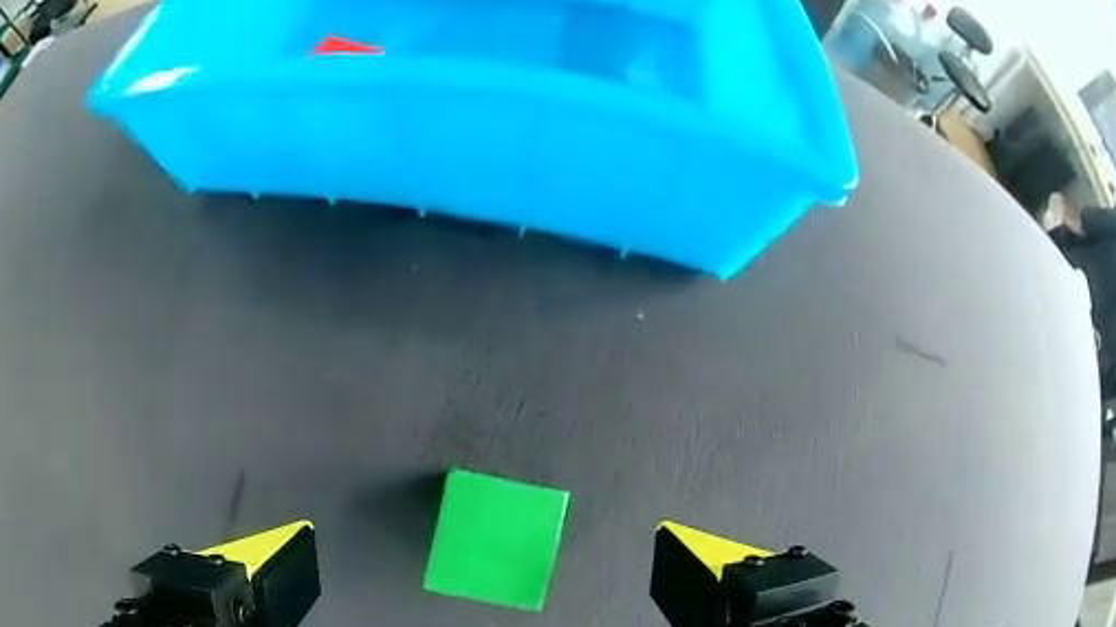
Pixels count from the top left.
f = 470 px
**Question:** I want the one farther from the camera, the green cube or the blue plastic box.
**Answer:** My answer is the blue plastic box.

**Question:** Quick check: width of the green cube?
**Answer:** I'd put it at 2.9 cm.

